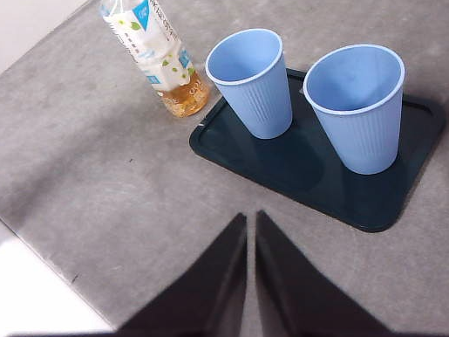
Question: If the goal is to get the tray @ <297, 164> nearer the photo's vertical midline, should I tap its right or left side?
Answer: right

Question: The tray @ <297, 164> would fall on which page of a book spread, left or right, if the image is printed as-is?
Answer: right

